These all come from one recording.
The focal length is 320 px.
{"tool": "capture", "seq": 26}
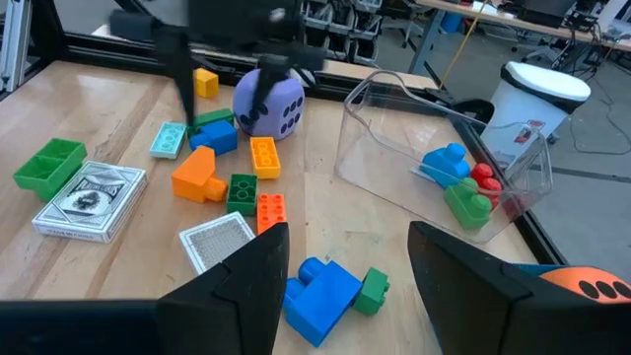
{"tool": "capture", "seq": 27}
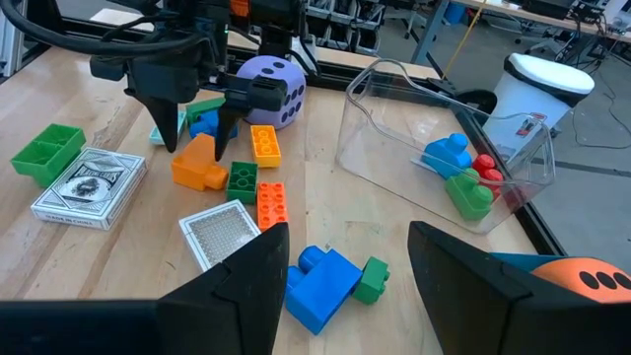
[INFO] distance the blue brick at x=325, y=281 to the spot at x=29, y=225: 11.3 inches.
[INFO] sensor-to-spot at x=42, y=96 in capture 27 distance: 16.9 inches.
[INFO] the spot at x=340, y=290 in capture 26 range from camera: 11.4 inches.
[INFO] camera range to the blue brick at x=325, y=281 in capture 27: 11.2 inches.
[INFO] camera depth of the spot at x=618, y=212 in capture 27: 78.4 inches.
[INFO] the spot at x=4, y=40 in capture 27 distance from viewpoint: 17.5 inches.
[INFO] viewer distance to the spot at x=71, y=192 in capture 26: 12.7 inches.
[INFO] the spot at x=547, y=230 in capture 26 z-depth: 70.3 inches.
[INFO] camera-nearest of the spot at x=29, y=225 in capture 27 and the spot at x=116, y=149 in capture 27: The spot at x=29, y=225 in capture 27.
